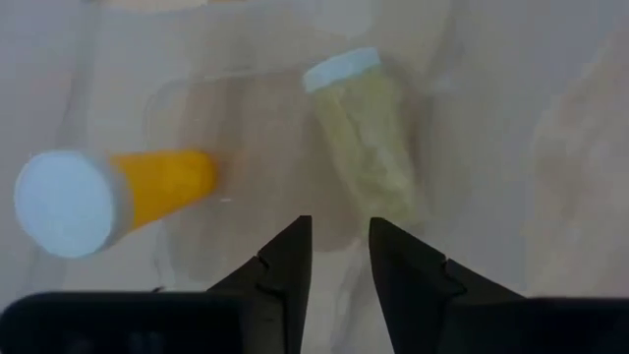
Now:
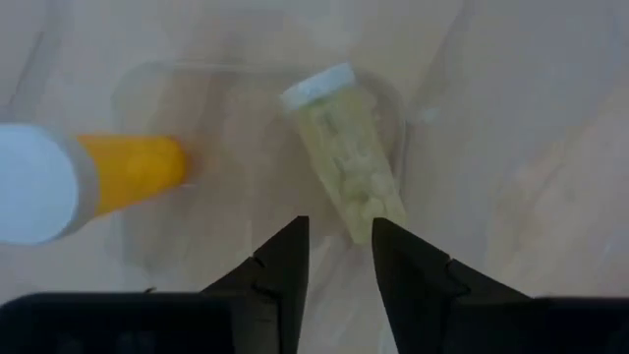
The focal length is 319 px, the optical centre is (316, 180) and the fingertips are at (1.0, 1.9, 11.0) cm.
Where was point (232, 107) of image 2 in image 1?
[252, 113]
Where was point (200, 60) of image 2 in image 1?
[215, 72]
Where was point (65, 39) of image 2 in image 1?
[93, 76]
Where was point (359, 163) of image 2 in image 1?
[379, 153]
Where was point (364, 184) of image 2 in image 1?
[386, 175]
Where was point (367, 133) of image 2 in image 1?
[386, 117]
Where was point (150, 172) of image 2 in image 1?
[182, 184]
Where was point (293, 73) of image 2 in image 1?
[306, 66]
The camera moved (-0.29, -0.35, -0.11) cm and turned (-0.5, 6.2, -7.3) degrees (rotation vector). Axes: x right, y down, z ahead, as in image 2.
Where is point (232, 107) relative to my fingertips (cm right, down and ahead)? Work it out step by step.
Same point in image 1: (252, 113)
Lens distortion: small
Corrected for the turn = (252, 113) rotated by (0.5, -6.2, 7.3) degrees = (225, 98)
Parallax in y = 98 - 107 = -9 px, too small to triangulate
Depth by eye ≈ 12.8 cm
Right of the camera = (x - centre x) × depth / focal length = (232 - 316) × 12.8 / 319 = -3.4 cm
Down from the camera = (y - centre y) × depth / focal length = (107 - 180) × 12.8 / 319 = -2.9 cm
From the fingertips = (right, down, depth) - fingertips = (-3.4, -2.9, 12.8) - (1.0, 1.9, 11.0) = (-4.4, -4.8, 1.8) cm
Would closing now pinch that exact spot? no
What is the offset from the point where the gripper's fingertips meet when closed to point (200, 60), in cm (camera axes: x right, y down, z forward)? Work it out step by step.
Same point in image 1: (215, 72)
Lens distortion: small
Corrected for the turn = (215, 72) rotated by (0.5, -6.2, 7.3) degrees = (191, 50)
Parallax in y = 50 - 60 = -10 px
Pixels from centre = 50 - 180 = -130 px
Depth = (focal length × move down - pixels from centre × move ahead) / parallax = (319 × (-0.35) - (-130) × (-0.11)) / (-10) = (-111.65 - 14.3) / (-10) = -125.95 / (-10) = 12.6 cm
Right of the camera = (x - centre x) × depth / focal length = (200 - 316) × 12.6 / 319 = -4.6 cm
Down from the camera = (y - centre y) × depth / focal length = (60 - 180) × 12.6 / 319 = -4.7 cm
From the fingertips = (right, down, depth) - fingertips = (-4.6, -4.7, 12.6) - (1.0, 1.9, 11.0) = (-5.6, -6.6, 1.6) cm
Would closing now pinch that exact spot? no
